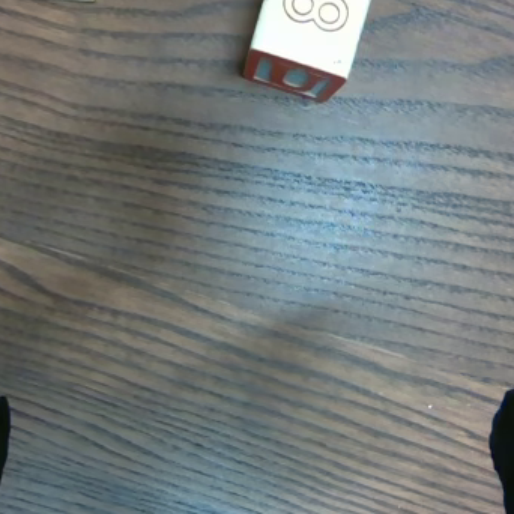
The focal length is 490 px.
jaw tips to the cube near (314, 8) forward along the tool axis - 8 centimetres
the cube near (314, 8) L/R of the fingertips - right
